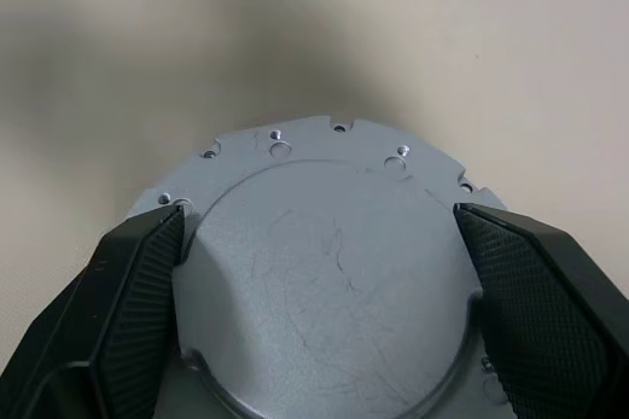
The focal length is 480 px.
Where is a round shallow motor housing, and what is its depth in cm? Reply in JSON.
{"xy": [326, 283], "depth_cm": 8.6}
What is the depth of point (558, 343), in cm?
6.4
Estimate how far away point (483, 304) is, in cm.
8.4
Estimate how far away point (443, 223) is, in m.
0.093
